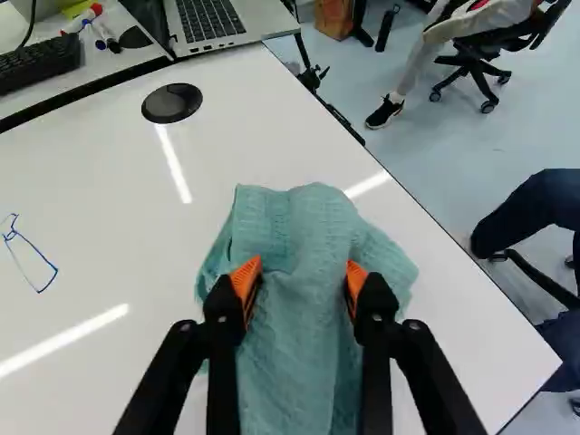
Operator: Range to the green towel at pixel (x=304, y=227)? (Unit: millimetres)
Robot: Roughly 188 mm.
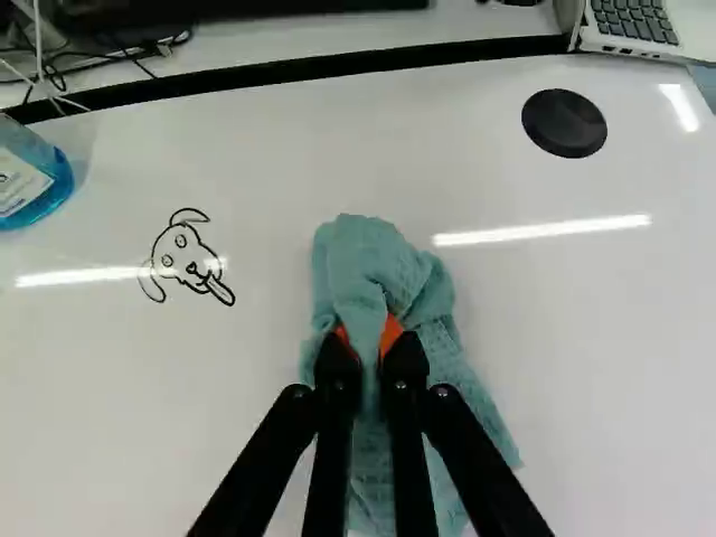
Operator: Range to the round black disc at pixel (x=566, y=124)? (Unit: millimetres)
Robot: Roughly 280 mm.
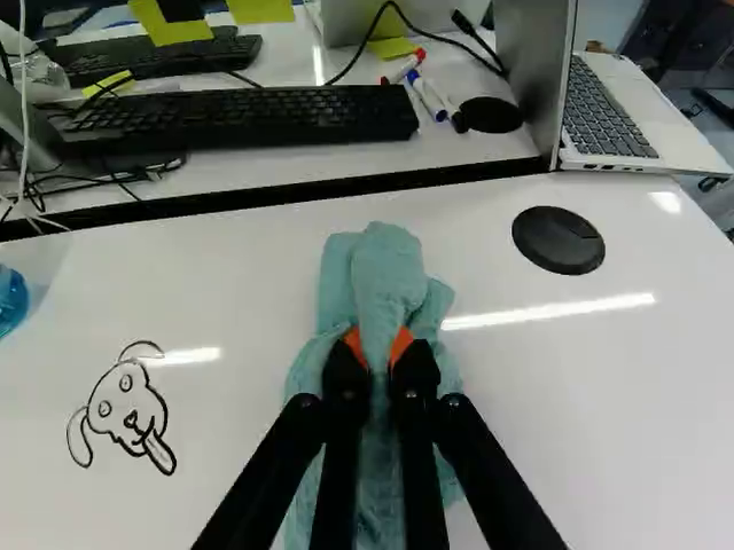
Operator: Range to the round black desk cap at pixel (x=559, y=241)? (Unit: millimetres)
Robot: Roughly 277 mm.
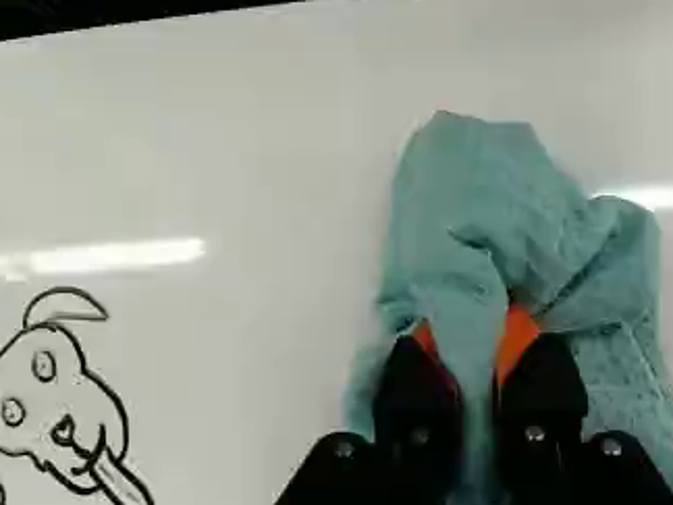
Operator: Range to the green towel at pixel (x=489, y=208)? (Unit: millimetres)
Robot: Roughly 156 mm.
